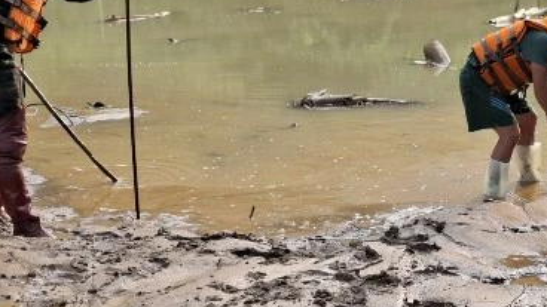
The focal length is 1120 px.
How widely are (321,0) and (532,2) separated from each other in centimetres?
335

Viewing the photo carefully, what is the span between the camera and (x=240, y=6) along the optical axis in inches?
657

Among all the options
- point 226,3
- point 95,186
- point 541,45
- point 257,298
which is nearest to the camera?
point 257,298

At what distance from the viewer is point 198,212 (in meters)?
6.73

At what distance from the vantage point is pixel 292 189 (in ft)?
23.6

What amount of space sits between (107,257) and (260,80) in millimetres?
5999

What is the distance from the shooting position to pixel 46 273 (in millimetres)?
4898

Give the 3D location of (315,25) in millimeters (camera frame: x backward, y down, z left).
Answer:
(-14870, -1705, -564)

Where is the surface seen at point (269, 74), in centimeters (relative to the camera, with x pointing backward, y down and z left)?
(-1136, -80, 4)

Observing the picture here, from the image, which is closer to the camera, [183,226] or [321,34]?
[183,226]

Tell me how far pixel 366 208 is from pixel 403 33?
777 centimetres

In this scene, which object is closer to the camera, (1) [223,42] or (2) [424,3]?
(1) [223,42]

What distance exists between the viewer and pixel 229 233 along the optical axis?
18.9 ft

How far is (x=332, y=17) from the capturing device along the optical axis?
15.7 m

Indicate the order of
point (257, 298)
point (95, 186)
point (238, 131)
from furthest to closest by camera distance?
point (238, 131) → point (95, 186) → point (257, 298)

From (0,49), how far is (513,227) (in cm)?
273

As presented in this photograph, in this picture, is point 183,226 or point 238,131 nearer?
point 183,226

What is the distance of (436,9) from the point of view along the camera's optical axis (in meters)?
16.4

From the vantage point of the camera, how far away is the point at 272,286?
462cm

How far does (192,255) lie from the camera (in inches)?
203

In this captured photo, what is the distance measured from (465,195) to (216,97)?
381 centimetres

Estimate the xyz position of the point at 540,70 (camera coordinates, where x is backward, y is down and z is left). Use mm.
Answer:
(-6161, -467, -1496)

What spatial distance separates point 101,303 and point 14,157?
1409 mm
